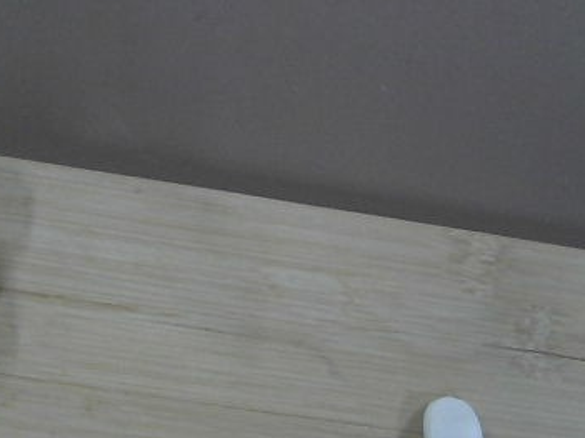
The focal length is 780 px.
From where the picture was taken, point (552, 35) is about 25.3 centimetres away.
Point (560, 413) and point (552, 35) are 12.1 centimetres apart.
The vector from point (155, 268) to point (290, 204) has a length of 4.5 centimetres.
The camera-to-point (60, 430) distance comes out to 23.1 centimetres.
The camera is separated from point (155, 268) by 23.4 centimetres.
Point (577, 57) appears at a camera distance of 25.4 centimetres.
